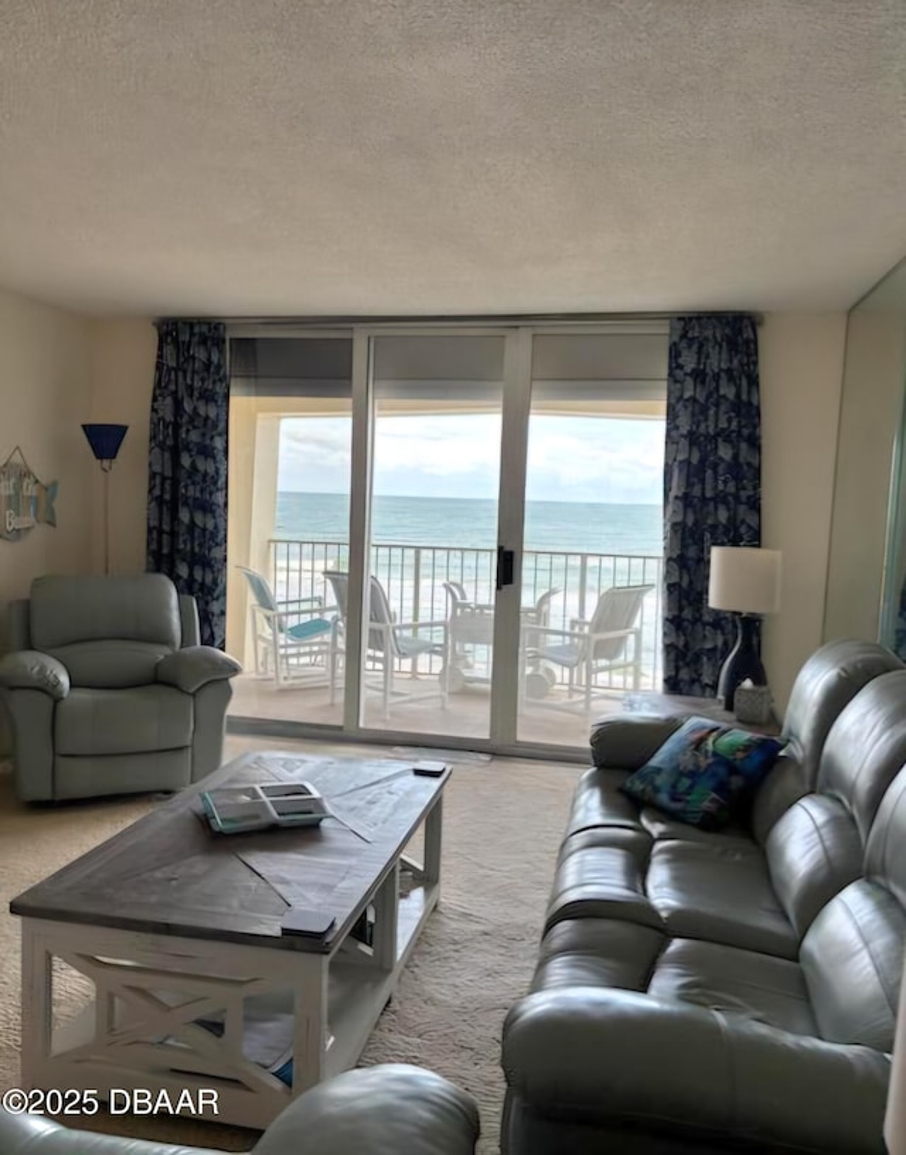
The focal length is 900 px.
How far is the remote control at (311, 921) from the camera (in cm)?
188.5
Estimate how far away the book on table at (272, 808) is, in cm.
248.4
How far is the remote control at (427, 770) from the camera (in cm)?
297.3
